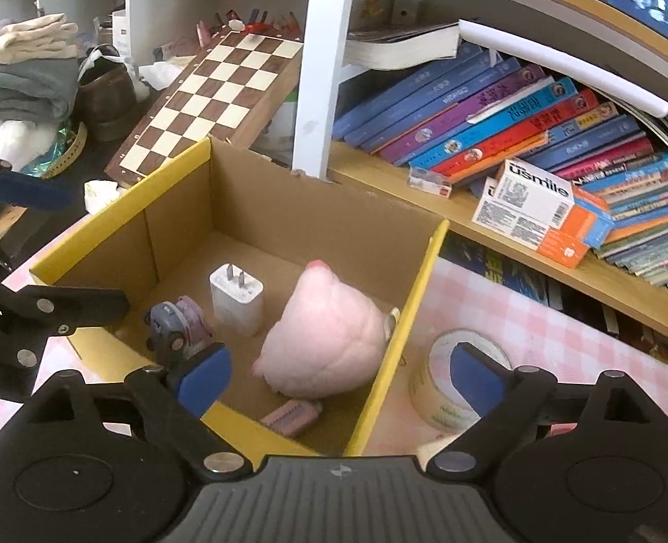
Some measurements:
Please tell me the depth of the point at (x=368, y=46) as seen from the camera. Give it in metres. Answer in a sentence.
The z-distance from the camera to the point at (x=368, y=46) is 0.381 m.
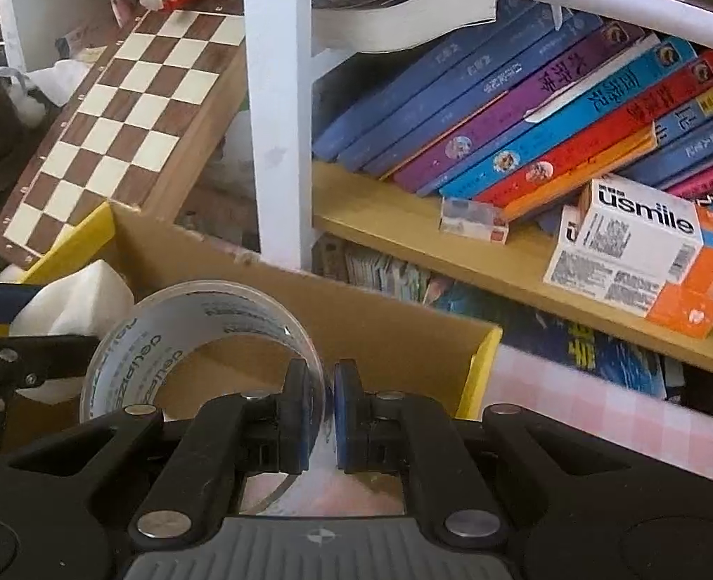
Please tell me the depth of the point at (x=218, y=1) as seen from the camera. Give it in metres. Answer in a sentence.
The z-distance from the camera to the point at (x=218, y=1) is 0.402 m.
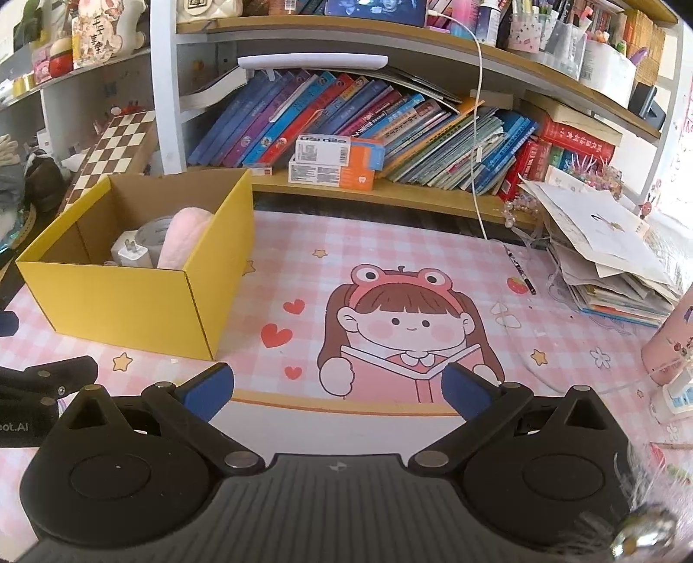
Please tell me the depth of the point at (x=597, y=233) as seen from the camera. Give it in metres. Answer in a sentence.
The z-distance from the camera to the point at (x=597, y=233) is 0.357 m.
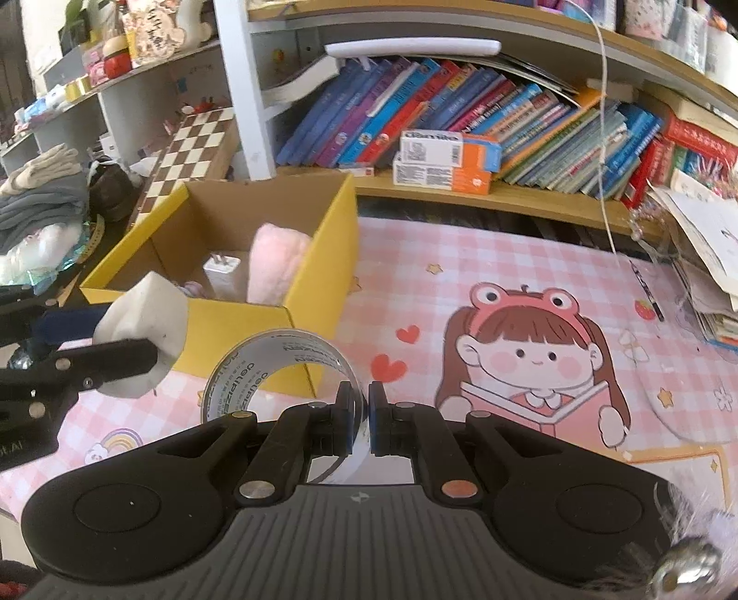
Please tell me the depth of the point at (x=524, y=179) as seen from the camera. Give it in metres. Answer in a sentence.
The z-distance from the camera to the point at (x=524, y=179) is 0.485 m.
